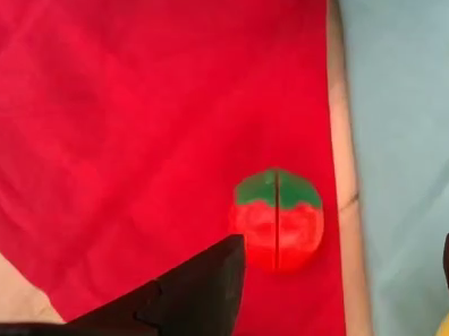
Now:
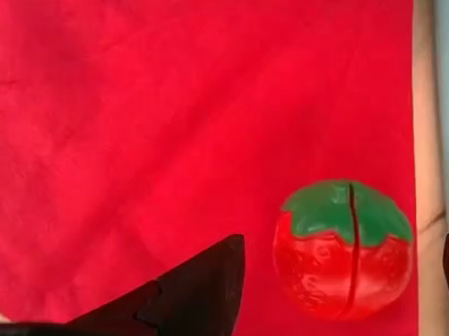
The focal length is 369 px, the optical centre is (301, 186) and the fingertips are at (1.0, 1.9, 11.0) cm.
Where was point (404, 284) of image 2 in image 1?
[319, 237]
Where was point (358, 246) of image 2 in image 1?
[279, 209]
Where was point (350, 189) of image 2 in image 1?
[276, 174]
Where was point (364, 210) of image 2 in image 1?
[286, 187]
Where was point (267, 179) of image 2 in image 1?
[226, 174]
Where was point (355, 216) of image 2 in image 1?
[278, 190]
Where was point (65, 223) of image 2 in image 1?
[80, 215]
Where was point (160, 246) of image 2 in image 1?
[152, 228]
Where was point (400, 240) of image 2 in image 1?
[312, 206]
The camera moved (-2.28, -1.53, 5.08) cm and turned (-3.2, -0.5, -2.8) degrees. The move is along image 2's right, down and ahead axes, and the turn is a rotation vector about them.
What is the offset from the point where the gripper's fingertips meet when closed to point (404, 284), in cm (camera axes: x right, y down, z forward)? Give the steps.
Match in image 1: (319, 237)
Lens distortion: small
With the camera's turn undone = (319, 237) rotated by (3.2, 0.5, 2.8) degrees = (320, 217)
Parallax in x = 320 - 404 = -84 px
Pixels from centre = 320 - 301 = 19 px
Depth = (focal length * move right - pixels from centre * move ahead) / parallax = (369 * (-2.28) - 19 * 5.08) / (-84) = (-841.32 - 96.52) / (-84) = -937.84 / (-84) = 11.2 cm
Right of the camera = (x - centre x) * depth / focal length = (404 - 301) * 11.2 / 369 = 3.1 cm
Down from the camera = (y - centre y) * depth / focal length = (284 - 186) * 11.2 / 369 = 3.0 cm
From the fingertips = (right, down, depth) - fingertips = (3.1, 3.0, 11.2) - (1.0, 1.9, 11.0) = (2.1, 1.1, 0.2) cm
Between the fingers? maybe
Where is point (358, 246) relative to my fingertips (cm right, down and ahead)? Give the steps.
Match in image 1: (279, 209)
Lens distortion: small
With the camera's turn undone = (279, 209) rotated by (3.2, 0.5, 2.8) degrees = (282, 187)
Parallax in x = 282 - 358 = -76 px
Pixels from centre = 282 - 301 = -19 px
Depth = (focal length * move right - pixels from centre * move ahead) / parallax = (369 * (-2.28) - (-19) * 5.08) / (-76) = (-841.32 - (-96.52)) / (-76) = -744.8 / (-76) = 9.8 cm
Right of the camera = (x - centre x) * depth / focal length = (358 - 301) * 9.8 / 369 = 1.5 cm
Down from the camera = (y - centre y) * depth / focal length = (246 - 186) * 9.8 / 369 = 1.6 cm
From the fingertips = (right, down, depth) - fingertips = (1.5, 1.6, 9.8) - (1.0, 1.9, 11.0) = (0.5, -0.3, -1.2) cm
Between the fingers? yes
